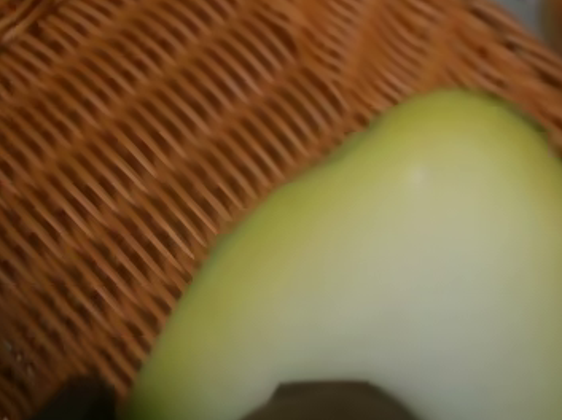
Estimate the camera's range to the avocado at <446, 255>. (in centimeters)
Around 10 centimeters.
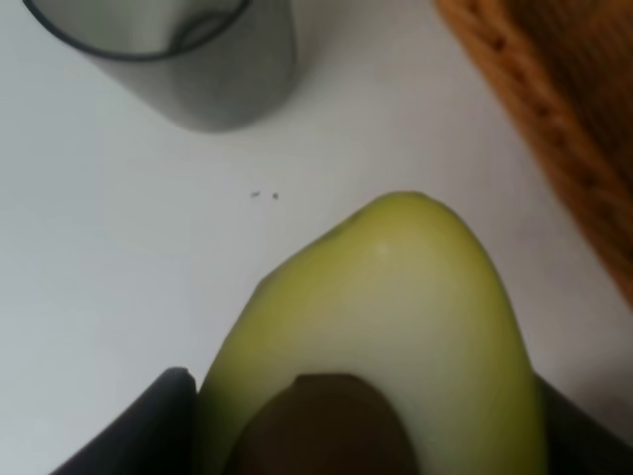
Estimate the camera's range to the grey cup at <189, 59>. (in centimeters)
Around 17 centimeters.
